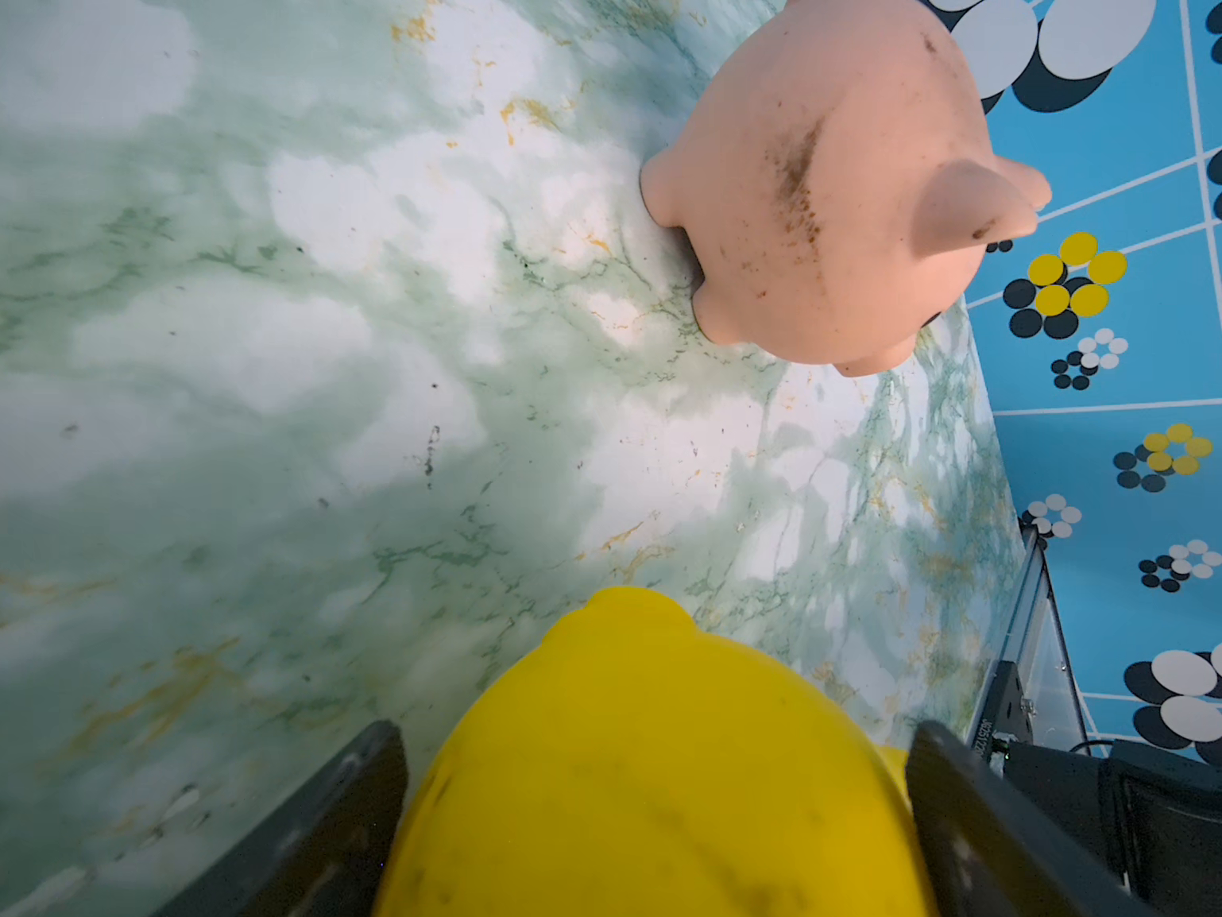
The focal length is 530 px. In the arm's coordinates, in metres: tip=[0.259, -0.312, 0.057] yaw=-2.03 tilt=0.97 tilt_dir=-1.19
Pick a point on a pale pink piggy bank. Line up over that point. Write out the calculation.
Pale pink piggy bank: pixel (833, 180)
Spot straight below the gripper: (502, 702)
Error right in the picture ≈ 0.058 m
Error up in the picture ≈ 0.128 m
Picture right, in the arm's axes = (cos(yaw), sin(yaw)) = (cos(-2.03), sin(-2.03)) = (-0.443, -0.896)
Picture up, in the arm's axes = (-sin(yaw), cos(yaw)) = (0.896, -0.443)
Move = error right × picture right + error up × picture up = 0.058 × (-0.443, -0.896) + 0.128 × (0.896, -0.443) = (0.089, -0.109) m
Goal = tip + move = (0.259, -0.312) + (0.089, -0.109) = (0.348, -0.421) m
Distance to move = √(0.089² + (-0.109)²) = 0.141 m
Lined up already (within 0.02 m)? 0.141 ≥ 0.02, so no
